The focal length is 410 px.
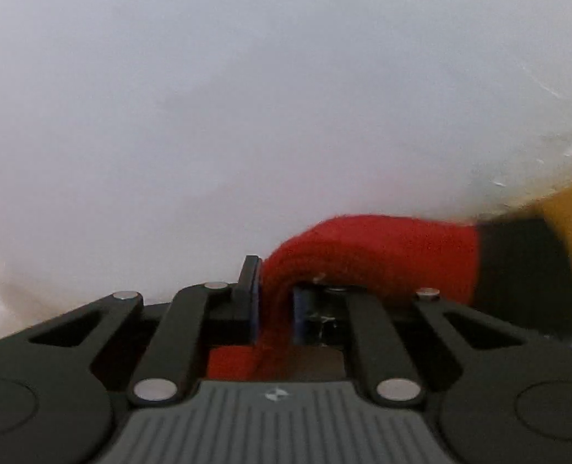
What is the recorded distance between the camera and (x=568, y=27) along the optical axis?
0.433 ft

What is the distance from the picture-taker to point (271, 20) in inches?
6.54

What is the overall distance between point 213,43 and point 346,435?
176 mm

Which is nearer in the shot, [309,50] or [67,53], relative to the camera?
[309,50]

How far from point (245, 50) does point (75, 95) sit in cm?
11.5

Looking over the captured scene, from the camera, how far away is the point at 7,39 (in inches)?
7.71

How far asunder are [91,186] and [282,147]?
14.8 cm

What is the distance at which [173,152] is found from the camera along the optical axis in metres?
0.229

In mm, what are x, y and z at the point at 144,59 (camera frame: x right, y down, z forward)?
(-73, -87, 190)

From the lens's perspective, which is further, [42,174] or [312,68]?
[42,174]

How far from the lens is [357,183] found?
0.704 ft

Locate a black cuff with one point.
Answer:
[527, 272]

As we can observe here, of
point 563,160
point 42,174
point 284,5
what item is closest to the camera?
point 284,5

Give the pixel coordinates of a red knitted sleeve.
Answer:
[367, 250]

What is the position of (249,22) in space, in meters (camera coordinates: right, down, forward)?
(-0.016, -0.093, 0.168)

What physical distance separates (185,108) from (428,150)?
127 millimetres

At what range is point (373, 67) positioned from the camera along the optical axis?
0.560 ft

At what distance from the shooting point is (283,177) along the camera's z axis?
0.222 meters

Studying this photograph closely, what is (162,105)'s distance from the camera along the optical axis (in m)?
0.208

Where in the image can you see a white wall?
(224,19)
